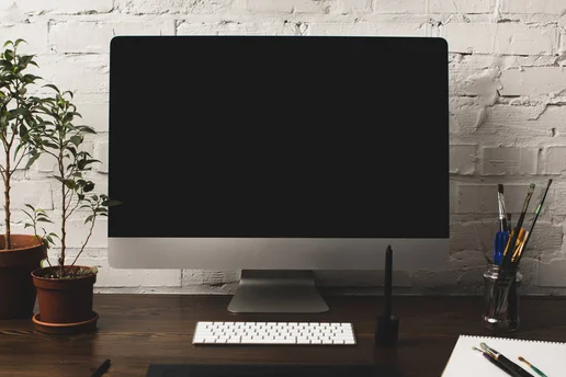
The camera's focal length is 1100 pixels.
How far into the scene is the white keyboard at (271, 332), counting from the camera?

1.92 meters

What depth does the camera see the spot at pixel (205, 292) at?

2.28 meters

I'd like the distance from the camera to the computer monitor at (279, 158).

2.03 meters

Can you estimate how far the computer monitor at (279, 158) is from the white keyboard at (271, 332)?

0.33 meters

Is the monitor stand at (278, 293) more distant from the camera than 0.85 meters? (Y/N)

Y

Which is nearer in depth, the spot at pixel (103, 25) or the spot at pixel (383, 341)?

The spot at pixel (383, 341)

